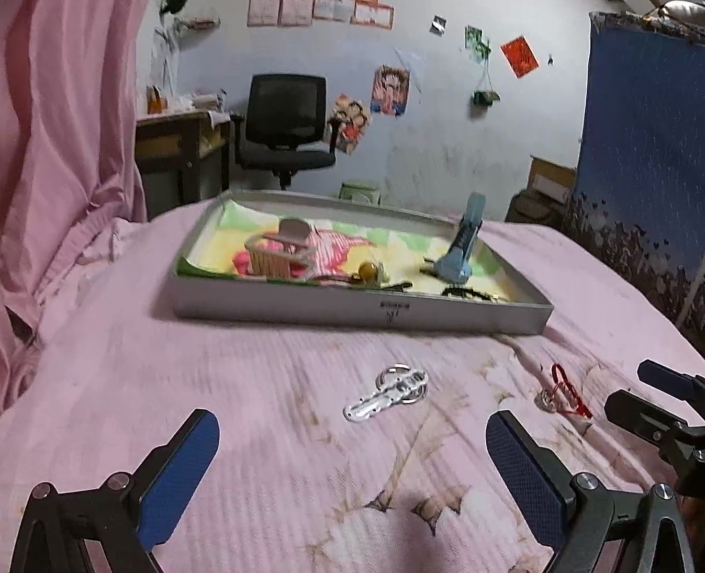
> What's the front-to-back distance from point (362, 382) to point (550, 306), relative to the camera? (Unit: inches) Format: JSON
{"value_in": 3.8}
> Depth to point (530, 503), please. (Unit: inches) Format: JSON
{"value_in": 2.5}
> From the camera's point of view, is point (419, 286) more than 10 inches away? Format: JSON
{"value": true}
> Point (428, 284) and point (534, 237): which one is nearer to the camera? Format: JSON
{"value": "point (428, 284)"}
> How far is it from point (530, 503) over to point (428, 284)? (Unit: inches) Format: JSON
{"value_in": 11.0}
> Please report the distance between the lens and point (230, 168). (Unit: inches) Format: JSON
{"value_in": 74.5}
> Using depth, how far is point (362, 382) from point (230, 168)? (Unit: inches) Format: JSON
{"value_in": 81.2}
